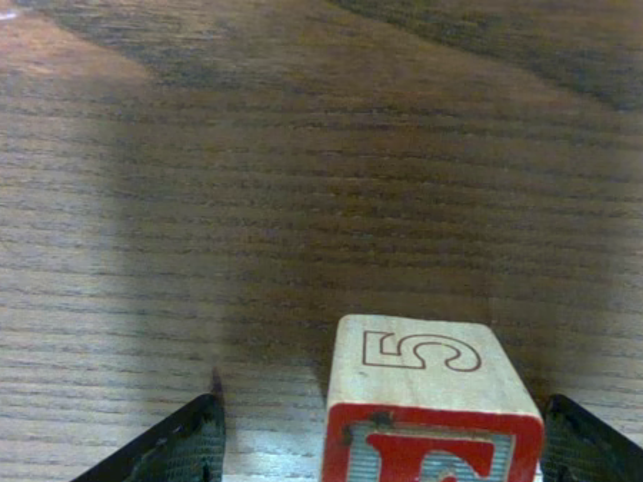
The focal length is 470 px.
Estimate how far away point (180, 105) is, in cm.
8.1
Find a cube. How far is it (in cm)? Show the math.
Position in the image: (435, 426)
Edges: (328, 413), (541, 429)
Apparent size = √((541 - 328)² + (429 - 413)²) = 214 px
True size ≈ 2.9 cm
Distance = focal length · true size / apparent size = 470 · 2.9 / 214 = 6.4 cm
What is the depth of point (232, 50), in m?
0.079
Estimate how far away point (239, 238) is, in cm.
8.8
